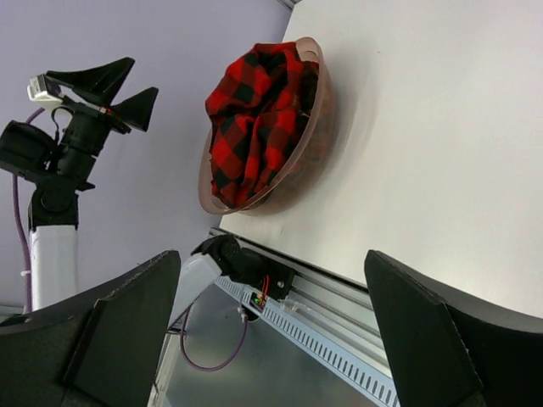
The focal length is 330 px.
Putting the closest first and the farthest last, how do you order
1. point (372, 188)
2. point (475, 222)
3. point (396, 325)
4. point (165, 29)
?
point (396, 325) → point (475, 222) → point (372, 188) → point (165, 29)

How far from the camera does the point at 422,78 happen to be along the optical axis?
1.781 feet

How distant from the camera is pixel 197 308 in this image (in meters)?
0.906

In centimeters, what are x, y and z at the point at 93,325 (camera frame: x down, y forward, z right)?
(2.8, 7.8, -4.3)

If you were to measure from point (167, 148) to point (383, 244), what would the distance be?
0.614m

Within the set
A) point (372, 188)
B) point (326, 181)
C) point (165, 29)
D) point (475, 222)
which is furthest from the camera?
point (165, 29)

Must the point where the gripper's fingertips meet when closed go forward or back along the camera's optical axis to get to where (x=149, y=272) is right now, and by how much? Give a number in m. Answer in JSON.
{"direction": "back", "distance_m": 0.036}

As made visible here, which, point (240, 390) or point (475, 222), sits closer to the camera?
point (475, 222)

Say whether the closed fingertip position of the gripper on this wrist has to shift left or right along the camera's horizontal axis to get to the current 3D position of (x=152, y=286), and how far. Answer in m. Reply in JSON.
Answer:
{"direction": "left", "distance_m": 0.041}

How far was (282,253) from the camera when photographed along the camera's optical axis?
0.705 metres

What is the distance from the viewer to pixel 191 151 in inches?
35.78

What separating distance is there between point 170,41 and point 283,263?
0.628m

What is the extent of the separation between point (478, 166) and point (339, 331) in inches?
12.26

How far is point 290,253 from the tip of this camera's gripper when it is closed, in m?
0.529

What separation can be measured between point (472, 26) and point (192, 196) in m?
0.725

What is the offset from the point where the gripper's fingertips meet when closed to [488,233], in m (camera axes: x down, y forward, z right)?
(0.013, 0.247, 0.259)

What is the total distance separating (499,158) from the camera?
0.412 metres

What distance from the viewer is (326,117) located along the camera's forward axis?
1.995 feet

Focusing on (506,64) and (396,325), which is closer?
(396,325)

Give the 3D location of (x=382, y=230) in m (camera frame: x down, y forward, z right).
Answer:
(0.036, 0.517, 0.167)

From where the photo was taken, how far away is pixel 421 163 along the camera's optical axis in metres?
0.497

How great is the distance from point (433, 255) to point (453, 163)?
0.132 meters

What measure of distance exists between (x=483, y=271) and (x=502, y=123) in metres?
0.192

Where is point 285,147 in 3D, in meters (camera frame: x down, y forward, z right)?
(-0.103, 0.577, 0.019)

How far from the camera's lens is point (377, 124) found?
0.591 m

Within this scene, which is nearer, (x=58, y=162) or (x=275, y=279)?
(x=58, y=162)

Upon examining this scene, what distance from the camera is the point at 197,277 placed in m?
0.590
